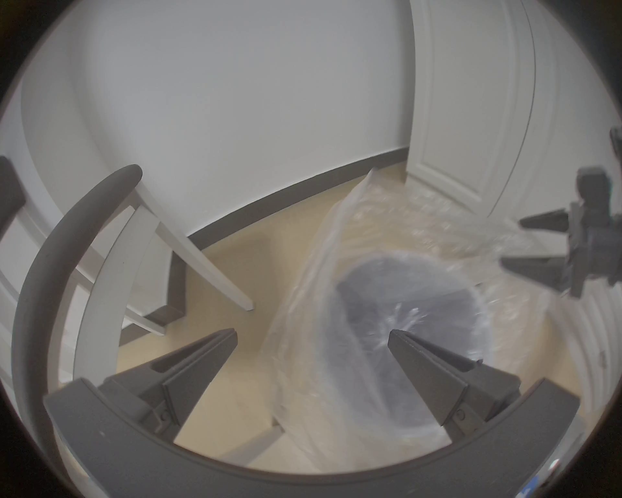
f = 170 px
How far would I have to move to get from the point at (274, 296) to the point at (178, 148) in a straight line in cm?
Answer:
56.3cm
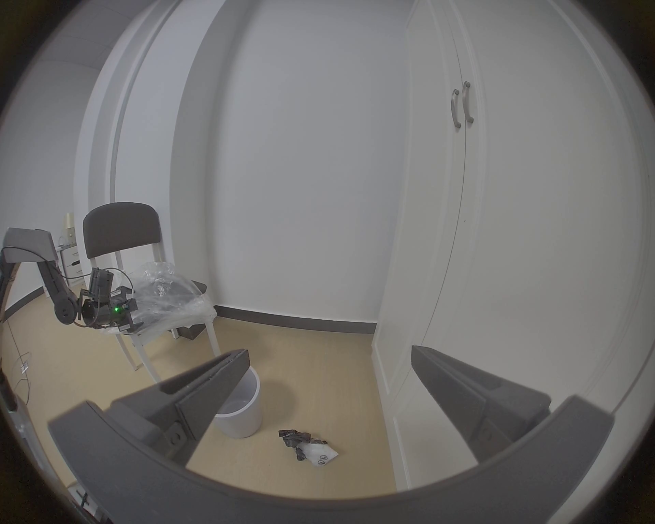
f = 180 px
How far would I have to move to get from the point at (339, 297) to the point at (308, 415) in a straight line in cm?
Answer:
64.7cm
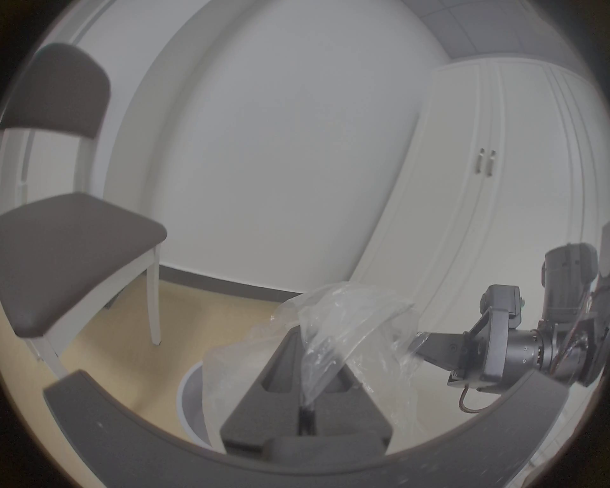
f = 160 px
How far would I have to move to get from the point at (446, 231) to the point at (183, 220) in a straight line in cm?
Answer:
106.4cm
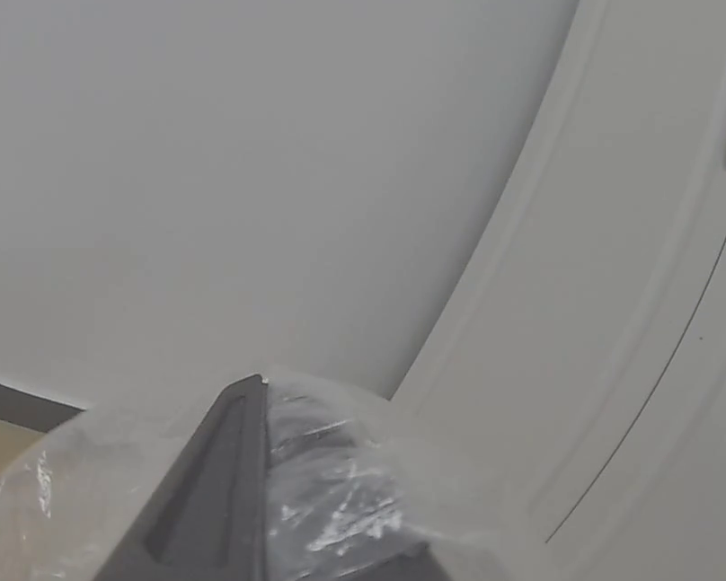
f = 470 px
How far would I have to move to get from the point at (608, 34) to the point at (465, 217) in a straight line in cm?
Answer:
52.2cm
